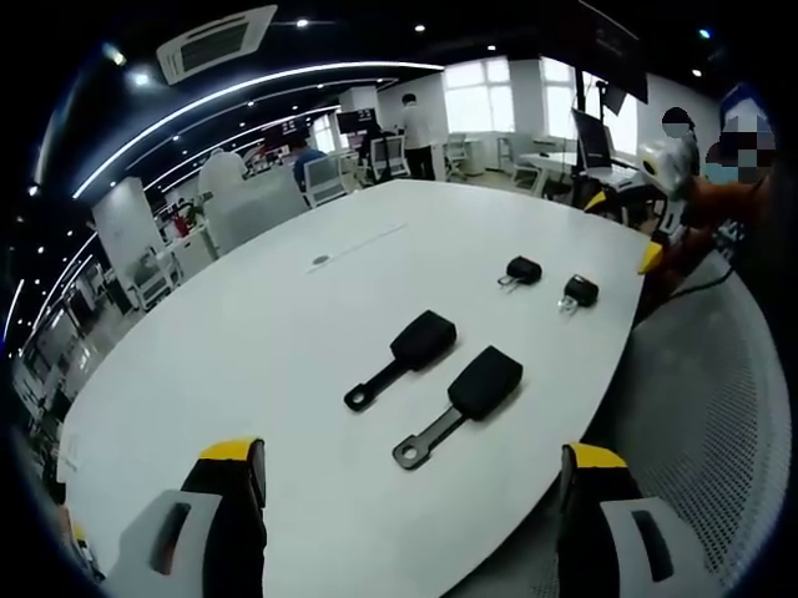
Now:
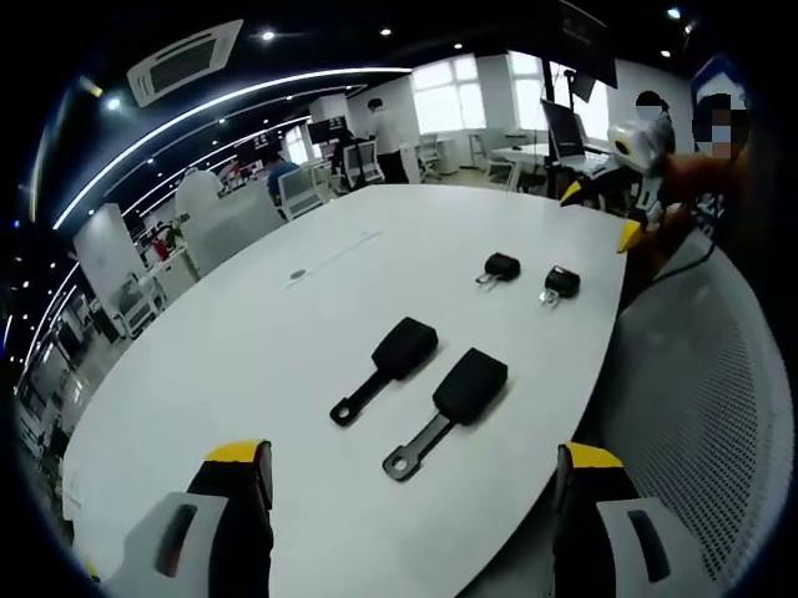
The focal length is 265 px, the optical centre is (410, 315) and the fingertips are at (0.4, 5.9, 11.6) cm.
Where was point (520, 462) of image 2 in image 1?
[527, 462]
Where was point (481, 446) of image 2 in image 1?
[491, 442]
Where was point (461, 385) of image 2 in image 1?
[476, 381]
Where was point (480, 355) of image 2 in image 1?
[497, 354]
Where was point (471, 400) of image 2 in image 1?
[485, 397]
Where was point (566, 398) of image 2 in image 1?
[577, 402]
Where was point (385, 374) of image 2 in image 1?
[403, 364]
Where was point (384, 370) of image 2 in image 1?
[402, 360]
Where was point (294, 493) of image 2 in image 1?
[300, 476]
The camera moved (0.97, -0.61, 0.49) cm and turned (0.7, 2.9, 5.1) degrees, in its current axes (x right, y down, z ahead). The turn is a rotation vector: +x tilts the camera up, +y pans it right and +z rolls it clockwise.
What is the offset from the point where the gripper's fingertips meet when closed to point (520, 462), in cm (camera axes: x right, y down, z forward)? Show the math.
Same point in image 1: (527, 462)
Lens distortion: too large to triangulate
Estimated depth ~ 20.6 cm
Right of the camera ~ 10.3 cm
Down from the camera ~ 13.8 cm
Offset = (right, down, depth) - fingertips = (10.3, 13.8, 20.6) - (0.4, 5.9, 11.6) = (9.9, 7.9, 9.0) cm
Between the fingers? no
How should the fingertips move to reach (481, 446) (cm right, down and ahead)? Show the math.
Same point in image 1: (491, 442)
Lens distortion: too large to triangulate
Estimated depth ~ 22.7 cm
Right of the camera ~ 6.9 cm
Down from the camera ~ 12.6 cm
Offset = (right, down, depth) - fingertips = (6.9, 12.6, 22.7) - (0.4, 5.9, 11.6) = (6.5, 6.7, 11.1) cm
Between the fingers? no
